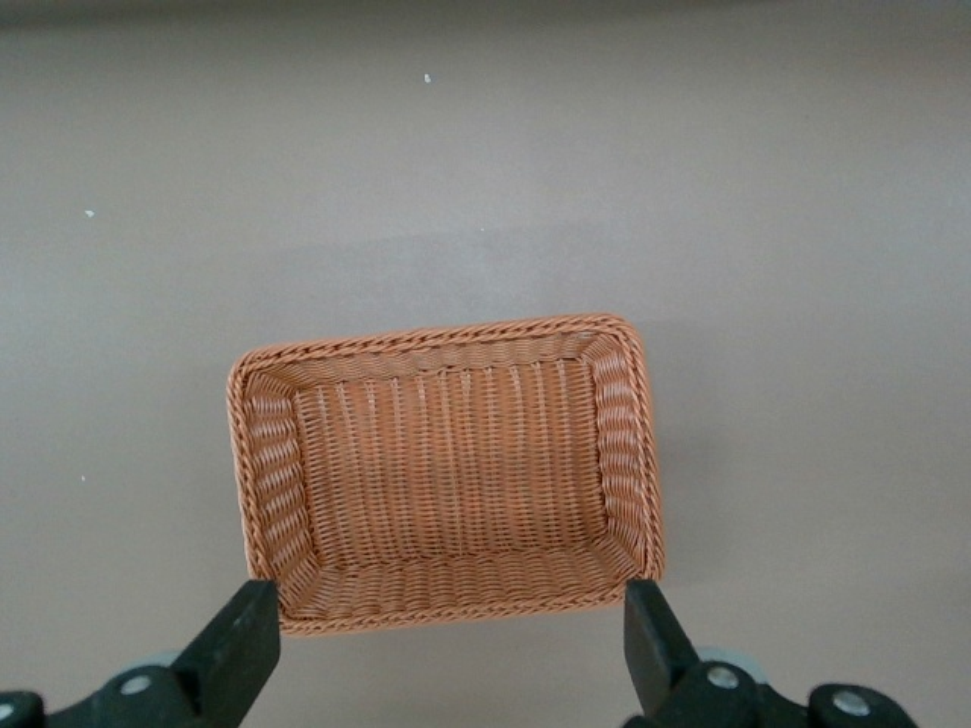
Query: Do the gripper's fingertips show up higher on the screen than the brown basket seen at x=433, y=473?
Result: No.
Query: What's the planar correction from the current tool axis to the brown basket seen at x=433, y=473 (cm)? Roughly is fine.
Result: Left by 4cm, down by 6cm.
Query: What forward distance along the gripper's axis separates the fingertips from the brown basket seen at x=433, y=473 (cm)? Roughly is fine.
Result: 37cm.
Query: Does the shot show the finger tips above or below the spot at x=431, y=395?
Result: Below.
